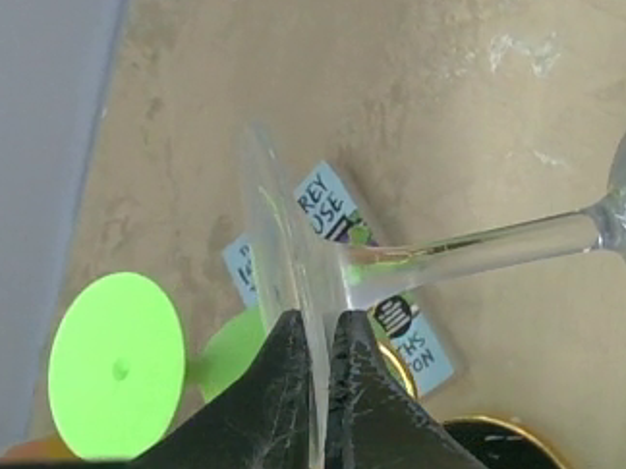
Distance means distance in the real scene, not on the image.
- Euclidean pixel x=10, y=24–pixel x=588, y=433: 62.5 centimetres
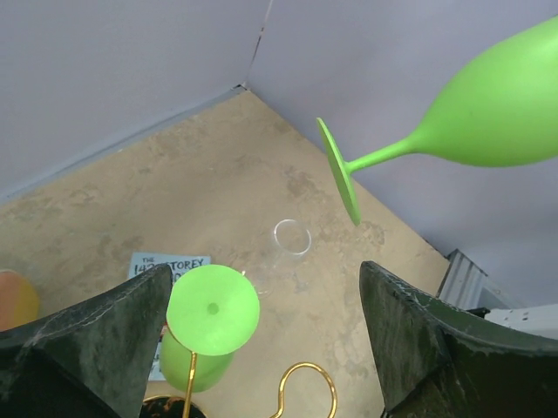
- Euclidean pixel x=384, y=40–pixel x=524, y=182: 41.1 centimetres
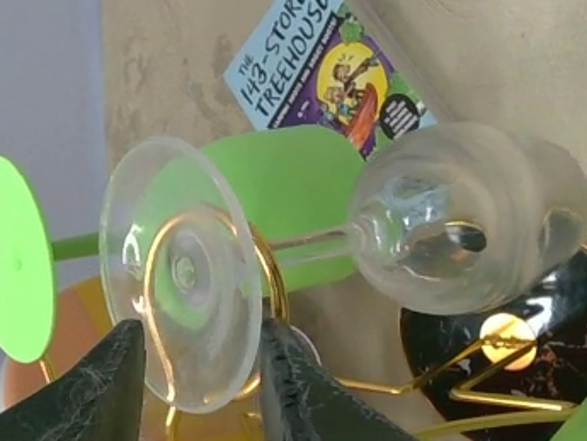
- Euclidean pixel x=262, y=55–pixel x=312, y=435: 46.1 centimetres
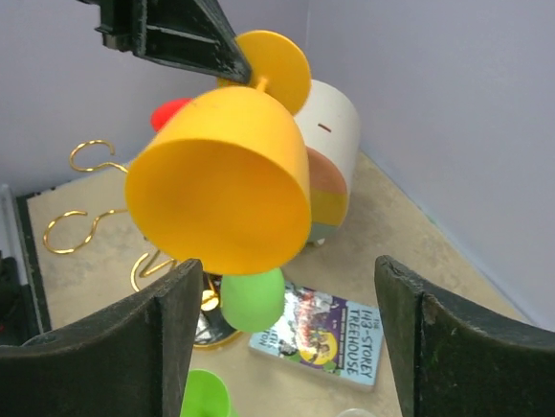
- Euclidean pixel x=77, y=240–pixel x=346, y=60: 67.5 centimetres
